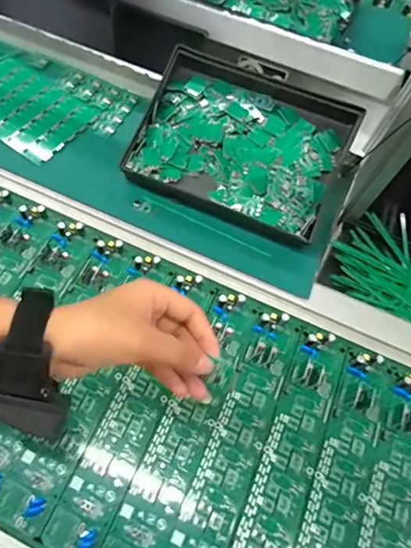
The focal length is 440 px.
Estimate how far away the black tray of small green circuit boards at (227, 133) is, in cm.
51.2
